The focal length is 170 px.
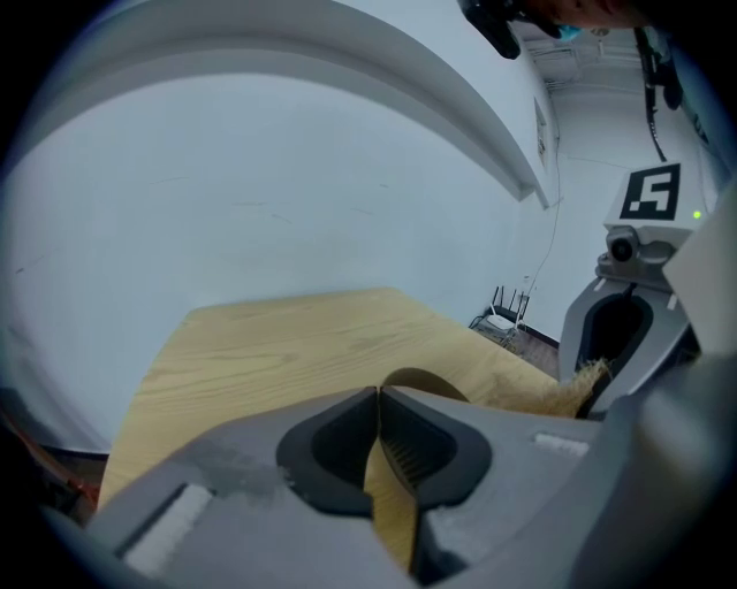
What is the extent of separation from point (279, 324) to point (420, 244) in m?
0.535

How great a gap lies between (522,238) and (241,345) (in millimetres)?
1818

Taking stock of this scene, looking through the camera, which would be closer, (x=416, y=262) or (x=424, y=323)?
(x=424, y=323)

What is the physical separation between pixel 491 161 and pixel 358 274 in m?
0.950

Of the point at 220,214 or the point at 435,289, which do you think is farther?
the point at 435,289

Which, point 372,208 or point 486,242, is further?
point 486,242

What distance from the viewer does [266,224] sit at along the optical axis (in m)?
0.345

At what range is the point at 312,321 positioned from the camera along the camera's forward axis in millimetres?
330

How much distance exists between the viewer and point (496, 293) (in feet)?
3.925

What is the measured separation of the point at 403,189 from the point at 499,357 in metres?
0.525

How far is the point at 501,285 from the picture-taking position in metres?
1.212

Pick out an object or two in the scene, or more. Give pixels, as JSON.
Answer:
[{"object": "scrubber", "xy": [565, 394]}]

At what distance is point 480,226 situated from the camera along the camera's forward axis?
0.788m

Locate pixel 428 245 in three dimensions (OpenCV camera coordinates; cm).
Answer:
(22.6, -20.0, 63.9)

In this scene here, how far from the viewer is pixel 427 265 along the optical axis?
671 mm

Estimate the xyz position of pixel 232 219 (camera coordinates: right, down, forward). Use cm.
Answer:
(-29.9, -16.9, 30.0)

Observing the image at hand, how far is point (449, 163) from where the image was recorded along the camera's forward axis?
548mm

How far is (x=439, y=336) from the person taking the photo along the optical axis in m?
0.320
